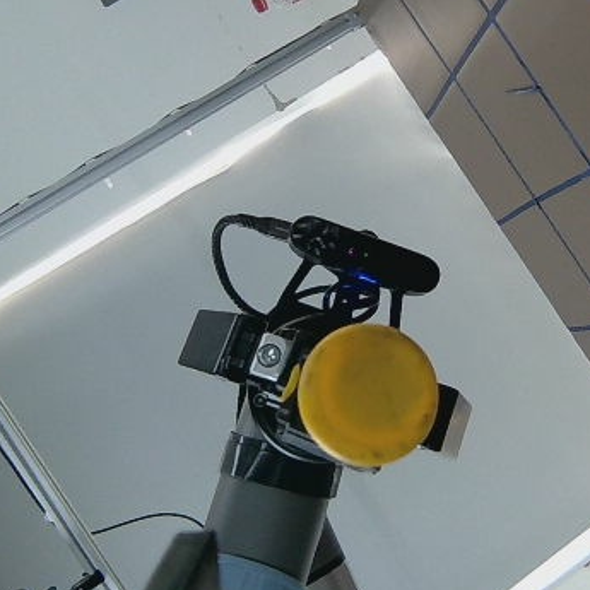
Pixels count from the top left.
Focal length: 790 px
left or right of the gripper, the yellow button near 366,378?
left
